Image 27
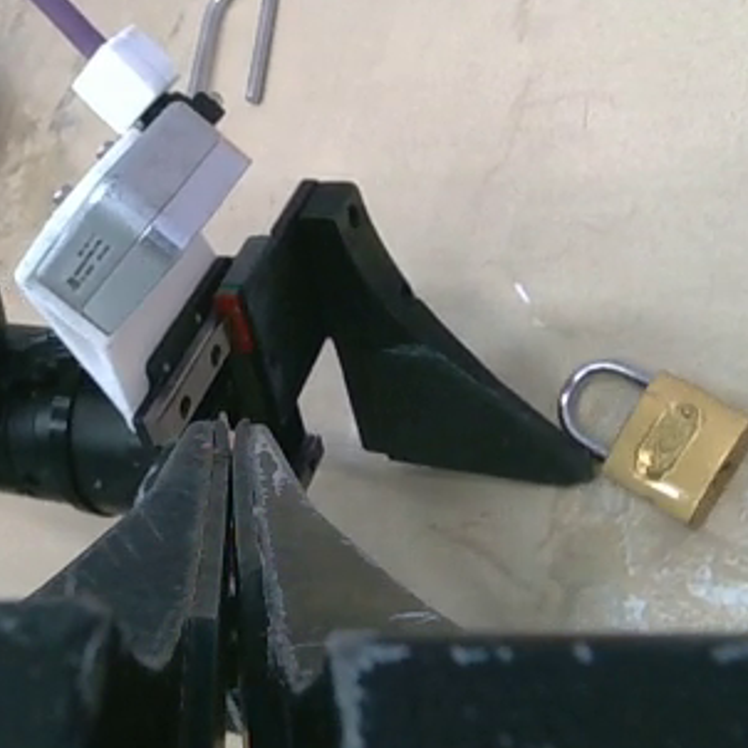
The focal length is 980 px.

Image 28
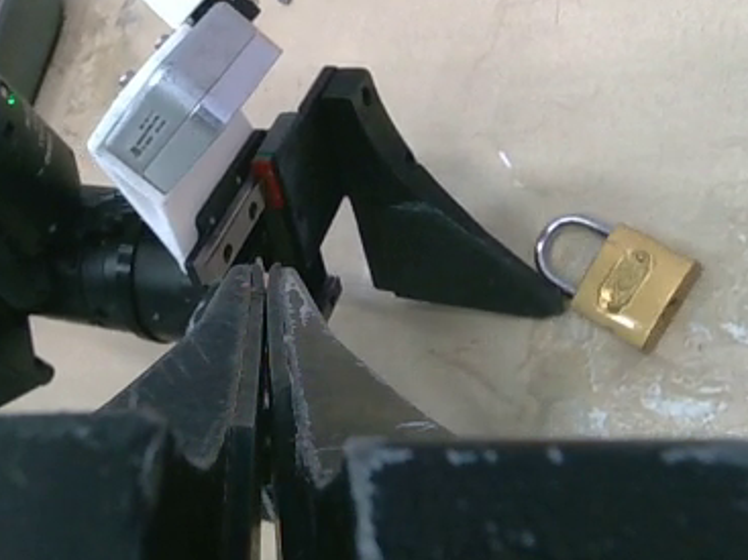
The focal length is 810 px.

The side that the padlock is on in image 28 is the right.
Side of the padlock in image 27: right.
